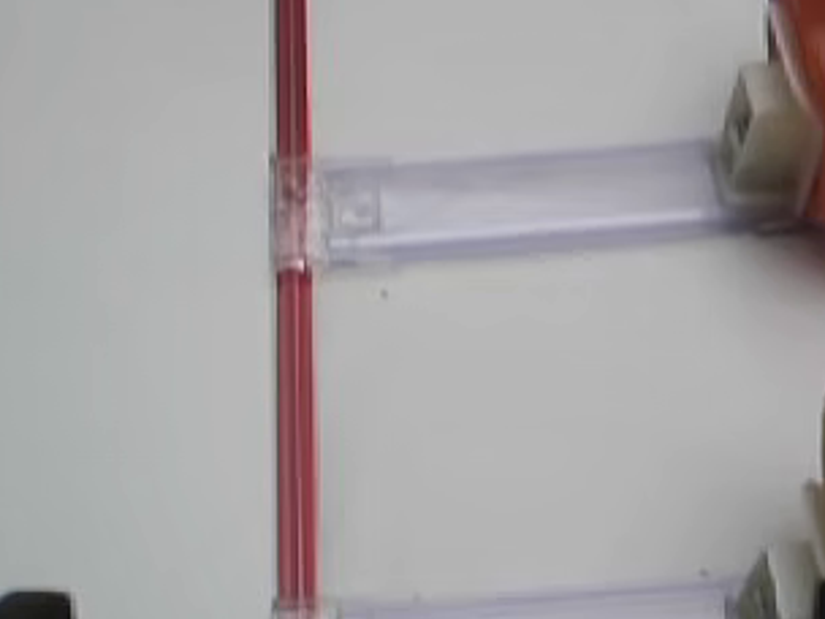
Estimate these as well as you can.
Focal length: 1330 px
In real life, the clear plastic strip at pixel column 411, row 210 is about 12 centimeters long.
